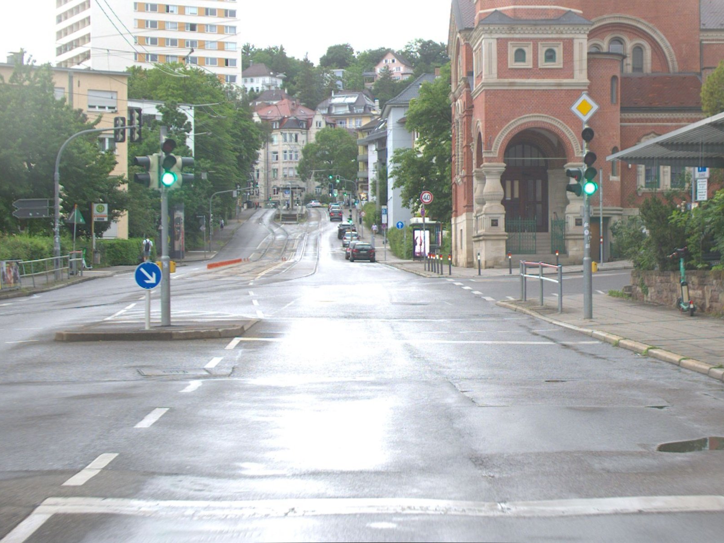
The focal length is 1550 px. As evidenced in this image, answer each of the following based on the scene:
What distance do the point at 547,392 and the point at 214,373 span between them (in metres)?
3.97

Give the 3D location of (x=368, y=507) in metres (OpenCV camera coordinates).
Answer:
(0.04, 1.30, 8.64)

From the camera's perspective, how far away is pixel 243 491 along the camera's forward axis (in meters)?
9.19

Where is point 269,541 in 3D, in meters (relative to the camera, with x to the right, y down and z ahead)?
(-0.46, 1.32, 7.64)

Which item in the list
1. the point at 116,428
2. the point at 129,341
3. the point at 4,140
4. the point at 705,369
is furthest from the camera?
the point at 4,140

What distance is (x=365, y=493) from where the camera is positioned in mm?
9168

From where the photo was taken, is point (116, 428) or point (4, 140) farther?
point (4, 140)

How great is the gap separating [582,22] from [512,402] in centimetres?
5400

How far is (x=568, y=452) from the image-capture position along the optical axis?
1092 cm

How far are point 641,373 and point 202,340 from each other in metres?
7.94

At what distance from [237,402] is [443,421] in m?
2.33

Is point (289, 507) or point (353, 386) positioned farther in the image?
point (353, 386)

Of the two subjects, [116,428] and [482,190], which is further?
[482,190]

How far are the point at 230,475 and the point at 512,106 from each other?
57908 mm

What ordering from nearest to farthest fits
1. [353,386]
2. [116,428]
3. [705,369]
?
[116,428] → [353,386] → [705,369]

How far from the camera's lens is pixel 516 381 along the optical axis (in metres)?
16.6

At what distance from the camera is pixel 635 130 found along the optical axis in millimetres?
70930

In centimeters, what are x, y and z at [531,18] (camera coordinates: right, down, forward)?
(733, -1083, 6669)

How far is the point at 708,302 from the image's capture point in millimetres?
27780

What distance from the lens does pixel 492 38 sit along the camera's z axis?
223 ft

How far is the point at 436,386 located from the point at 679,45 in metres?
62.1

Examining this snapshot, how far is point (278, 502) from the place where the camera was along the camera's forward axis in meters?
8.81

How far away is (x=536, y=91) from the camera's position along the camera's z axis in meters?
66.7
